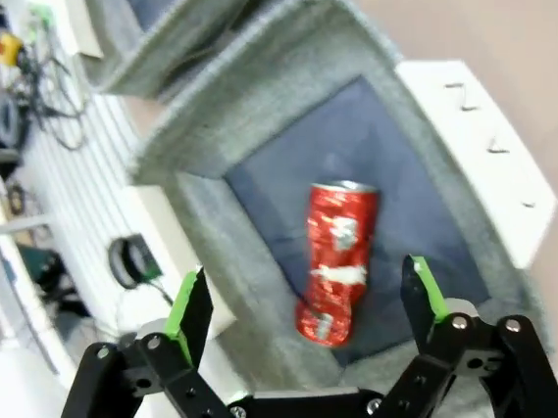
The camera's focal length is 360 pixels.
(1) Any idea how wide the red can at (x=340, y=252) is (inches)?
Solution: 1.8 in
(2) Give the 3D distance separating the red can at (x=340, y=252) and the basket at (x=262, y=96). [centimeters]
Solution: 14.0 cm
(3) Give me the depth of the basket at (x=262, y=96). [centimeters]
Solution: 28.8 cm
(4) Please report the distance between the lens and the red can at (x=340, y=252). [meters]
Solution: 0.261 m
